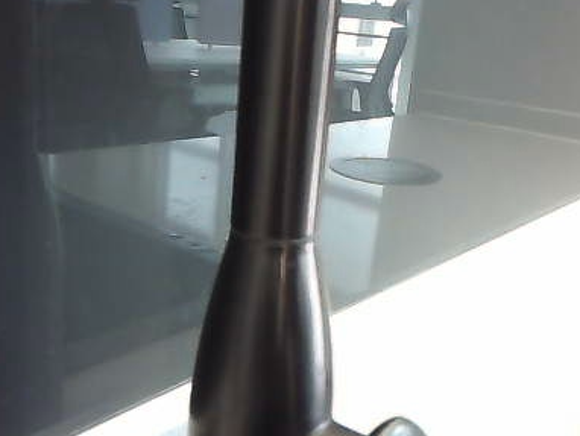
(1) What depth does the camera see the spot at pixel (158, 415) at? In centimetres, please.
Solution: 25.6
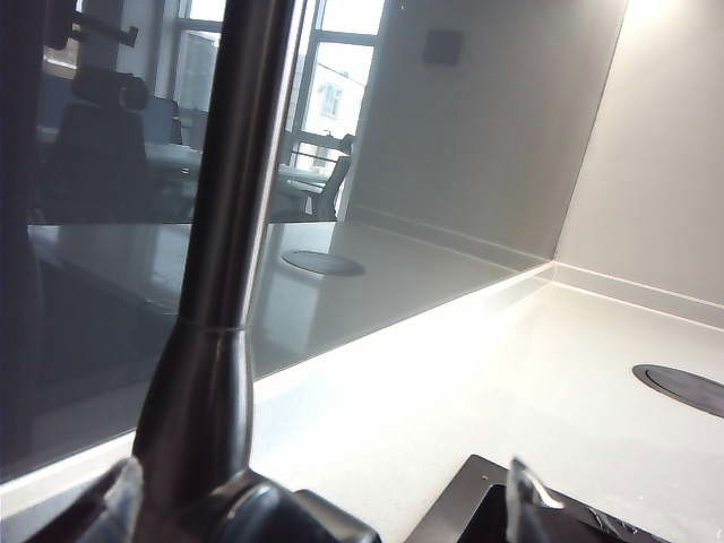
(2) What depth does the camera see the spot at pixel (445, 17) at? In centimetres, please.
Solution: 44.5
